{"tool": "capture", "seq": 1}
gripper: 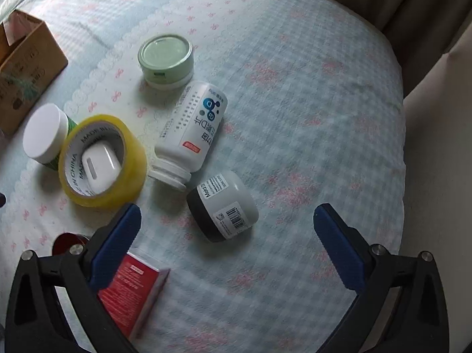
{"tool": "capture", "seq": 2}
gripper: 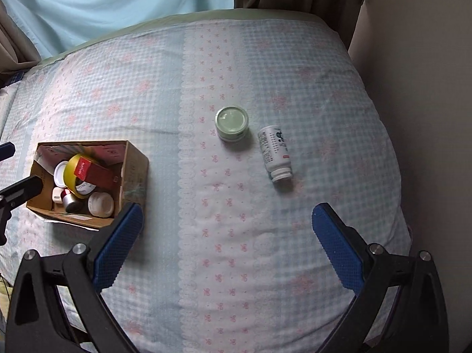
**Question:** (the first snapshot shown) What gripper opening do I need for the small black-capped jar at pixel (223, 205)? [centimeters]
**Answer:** The small black-capped jar at pixel (223, 205): about 4.9cm.

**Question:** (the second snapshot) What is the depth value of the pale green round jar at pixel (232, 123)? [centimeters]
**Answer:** Looks like 41.1cm.

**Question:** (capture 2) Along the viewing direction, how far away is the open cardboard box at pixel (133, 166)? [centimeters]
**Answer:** It's roughly 35.6cm from the lens.

